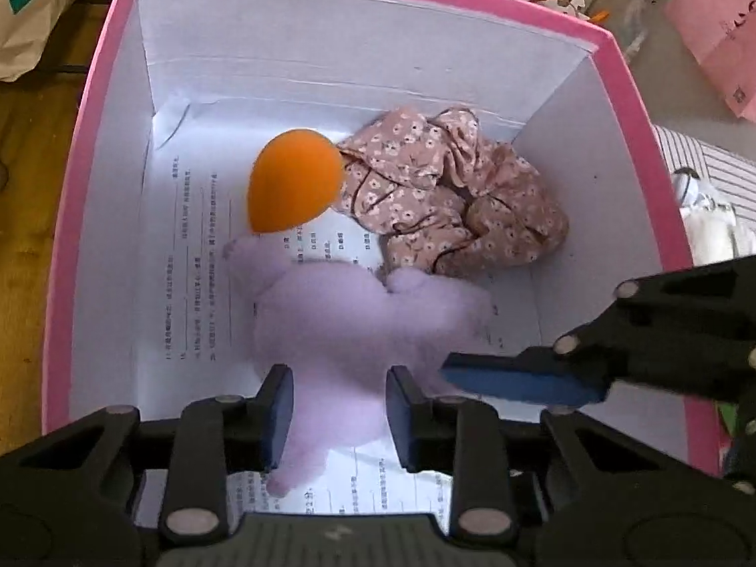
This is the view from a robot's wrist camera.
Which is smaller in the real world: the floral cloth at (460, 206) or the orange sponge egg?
orange sponge egg
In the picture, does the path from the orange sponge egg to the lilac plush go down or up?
down
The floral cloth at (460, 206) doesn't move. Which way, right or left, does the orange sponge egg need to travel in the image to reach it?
right
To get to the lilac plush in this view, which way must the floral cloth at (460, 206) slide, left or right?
left
